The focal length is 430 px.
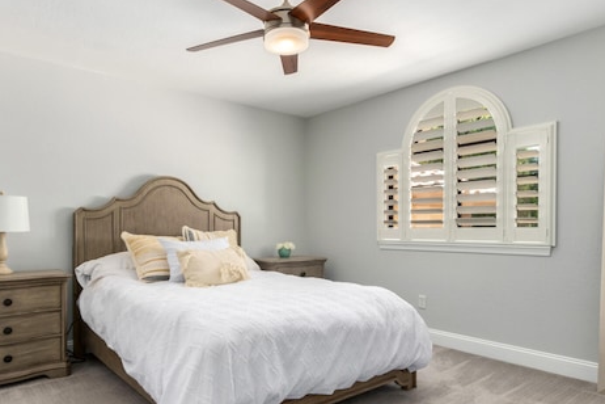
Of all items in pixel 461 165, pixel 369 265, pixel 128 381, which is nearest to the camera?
pixel 128 381

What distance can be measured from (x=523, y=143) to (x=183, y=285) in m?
2.92

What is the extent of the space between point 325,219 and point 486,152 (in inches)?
81.6

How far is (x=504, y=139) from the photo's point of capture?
3738mm

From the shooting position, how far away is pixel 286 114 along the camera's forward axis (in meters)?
5.46

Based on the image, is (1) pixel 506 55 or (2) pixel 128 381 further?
(1) pixel 506 55

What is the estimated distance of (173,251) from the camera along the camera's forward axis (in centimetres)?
341

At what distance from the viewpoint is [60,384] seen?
9.57 feet

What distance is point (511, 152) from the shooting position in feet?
12.1

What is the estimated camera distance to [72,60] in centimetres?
363

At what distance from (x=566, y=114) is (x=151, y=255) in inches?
134

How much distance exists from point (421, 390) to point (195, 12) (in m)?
2.97

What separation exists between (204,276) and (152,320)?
0.89m

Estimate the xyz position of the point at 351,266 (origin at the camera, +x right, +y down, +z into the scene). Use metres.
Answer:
(0.56, 0.75, 4.97)

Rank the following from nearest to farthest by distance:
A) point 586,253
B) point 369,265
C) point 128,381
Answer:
point 128,381 < point 586,253 < point 369,265

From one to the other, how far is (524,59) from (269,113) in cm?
273

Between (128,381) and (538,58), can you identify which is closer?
(128,381)

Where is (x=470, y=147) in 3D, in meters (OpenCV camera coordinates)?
(1.48, -0.47, 3.94)

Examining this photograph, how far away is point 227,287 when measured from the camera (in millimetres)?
3084

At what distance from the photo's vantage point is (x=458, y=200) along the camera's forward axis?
4.00 metres

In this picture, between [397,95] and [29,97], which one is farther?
[397,95]

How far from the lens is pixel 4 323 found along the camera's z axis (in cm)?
286

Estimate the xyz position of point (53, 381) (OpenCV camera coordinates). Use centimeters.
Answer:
(-184, 132, 298)
